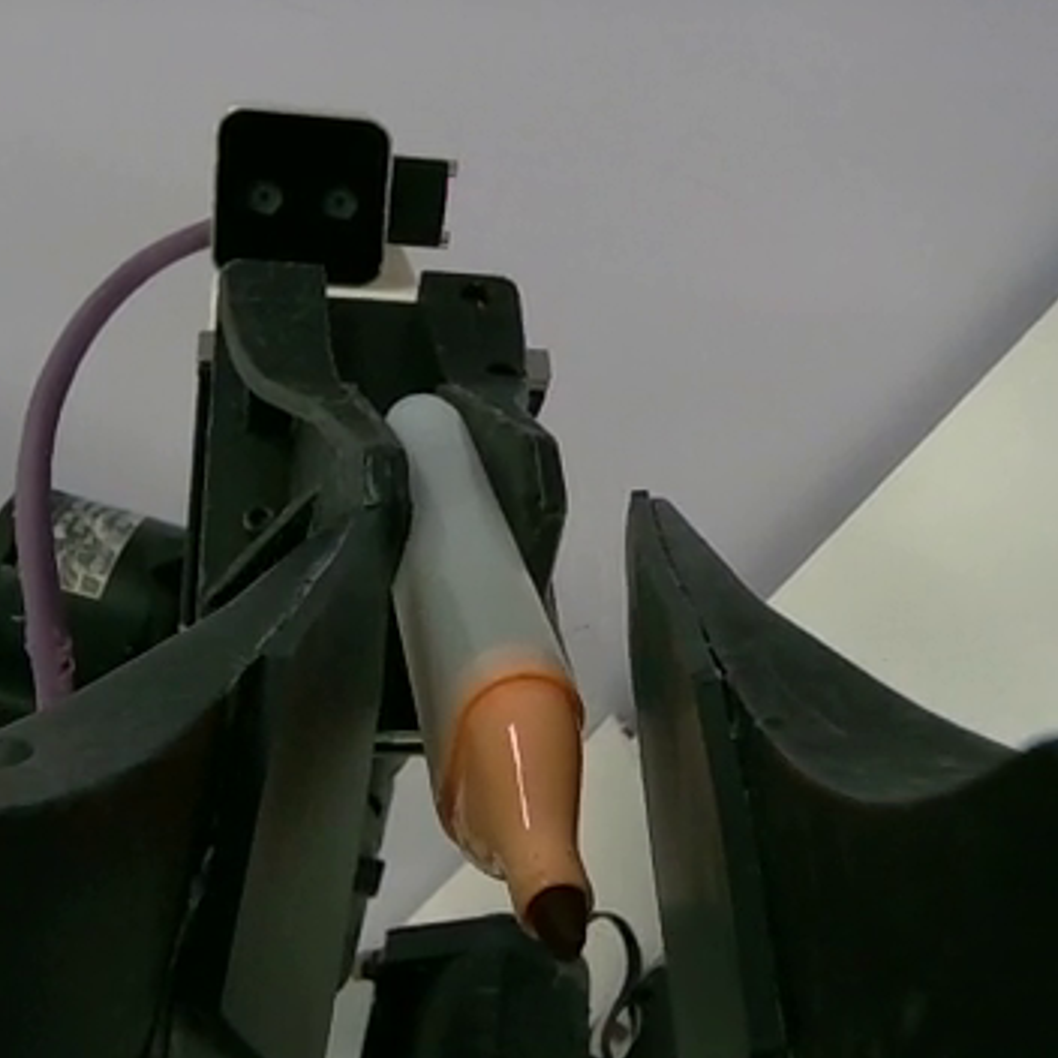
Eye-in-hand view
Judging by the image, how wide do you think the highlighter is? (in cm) 1.8 cm.
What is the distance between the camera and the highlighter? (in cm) 12.1 cm.
